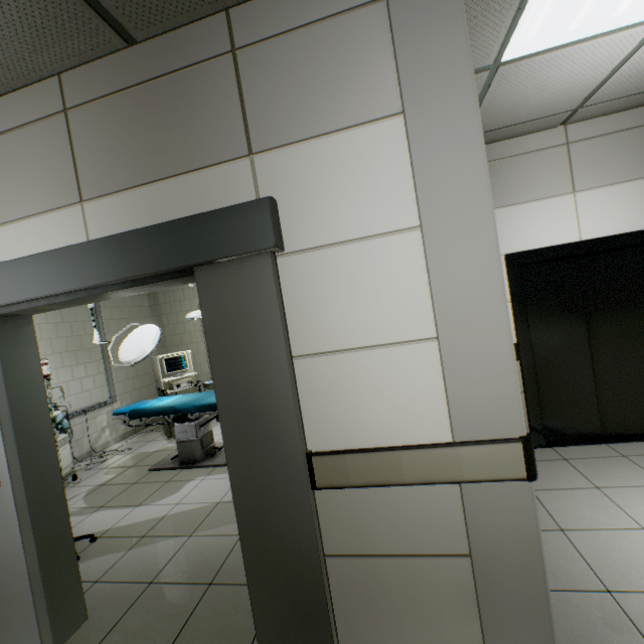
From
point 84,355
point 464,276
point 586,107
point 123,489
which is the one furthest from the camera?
point 84,355

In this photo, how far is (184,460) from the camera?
4488mm

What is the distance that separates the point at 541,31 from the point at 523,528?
2774 mm

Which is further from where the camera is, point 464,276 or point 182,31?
point 182,31

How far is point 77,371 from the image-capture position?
5.56 metres

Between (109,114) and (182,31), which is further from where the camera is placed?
(109,114)

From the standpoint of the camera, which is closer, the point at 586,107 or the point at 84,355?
the point at 586,107

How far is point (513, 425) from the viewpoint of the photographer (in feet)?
4.50

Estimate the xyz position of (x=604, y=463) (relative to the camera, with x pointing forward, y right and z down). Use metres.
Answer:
(3.01, 2.64, 1.32)

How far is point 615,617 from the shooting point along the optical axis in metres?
1.67

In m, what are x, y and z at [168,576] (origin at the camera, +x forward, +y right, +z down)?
(2.47, -1.18, 1.95)

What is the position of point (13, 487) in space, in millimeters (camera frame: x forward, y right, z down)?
(1891, -1811, 972)

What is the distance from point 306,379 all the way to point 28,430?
1860 mm

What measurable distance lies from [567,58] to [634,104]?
4.91 ft

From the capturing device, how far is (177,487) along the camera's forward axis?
12.8 ft

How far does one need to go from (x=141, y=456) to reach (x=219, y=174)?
516 cm

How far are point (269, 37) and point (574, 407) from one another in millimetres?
4240

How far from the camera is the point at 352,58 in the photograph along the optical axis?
4.73 ft

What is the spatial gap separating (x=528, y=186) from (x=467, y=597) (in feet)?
11.8

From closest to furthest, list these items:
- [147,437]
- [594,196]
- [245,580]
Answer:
[245,580] → [594,196] → [147,437]

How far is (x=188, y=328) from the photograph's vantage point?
727 centimetres

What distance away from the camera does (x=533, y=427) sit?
3.46 metres

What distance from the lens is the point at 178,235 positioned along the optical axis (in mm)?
1522
